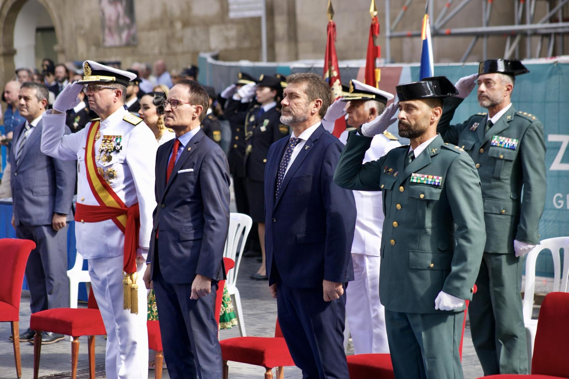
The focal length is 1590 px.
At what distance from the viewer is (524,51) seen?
2623 centimetres

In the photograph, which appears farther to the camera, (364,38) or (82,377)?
(364,38)

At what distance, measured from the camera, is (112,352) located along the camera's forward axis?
365 inches

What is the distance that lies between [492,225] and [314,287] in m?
1.94

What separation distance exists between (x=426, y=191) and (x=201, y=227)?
1.69 metres

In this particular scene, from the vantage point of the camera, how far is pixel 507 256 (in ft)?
30.3

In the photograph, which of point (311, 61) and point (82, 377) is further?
point (311, 61)

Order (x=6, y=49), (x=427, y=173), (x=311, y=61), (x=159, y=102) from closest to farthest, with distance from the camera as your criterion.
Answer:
(x=427, y=173) < (x=159, y=102) < (x=311, y=61) < (x=6, y=49)

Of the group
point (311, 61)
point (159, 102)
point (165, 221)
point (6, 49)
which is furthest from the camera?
point (6, 49)

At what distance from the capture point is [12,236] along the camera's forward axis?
1481 centimetres

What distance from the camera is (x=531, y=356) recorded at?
8672 mm

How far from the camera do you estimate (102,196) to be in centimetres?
915

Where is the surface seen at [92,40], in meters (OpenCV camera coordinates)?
(-5.70, -4.43, 47.16)

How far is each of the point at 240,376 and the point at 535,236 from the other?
248cm

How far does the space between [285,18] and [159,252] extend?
29.1 m

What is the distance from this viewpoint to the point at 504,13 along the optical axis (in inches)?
1051

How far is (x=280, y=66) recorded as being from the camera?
2233 centimetres

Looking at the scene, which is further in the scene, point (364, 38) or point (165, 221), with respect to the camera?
point (364, 38)

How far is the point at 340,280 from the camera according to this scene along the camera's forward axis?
24.5ft

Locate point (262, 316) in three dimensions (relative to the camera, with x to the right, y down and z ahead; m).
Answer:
(-0.18, 1.07, 13.36)

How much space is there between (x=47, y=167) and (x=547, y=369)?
619 centimetres

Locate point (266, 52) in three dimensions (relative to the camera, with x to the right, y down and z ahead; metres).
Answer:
(-0.41, -3.13, 36.34)

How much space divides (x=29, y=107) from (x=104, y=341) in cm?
194
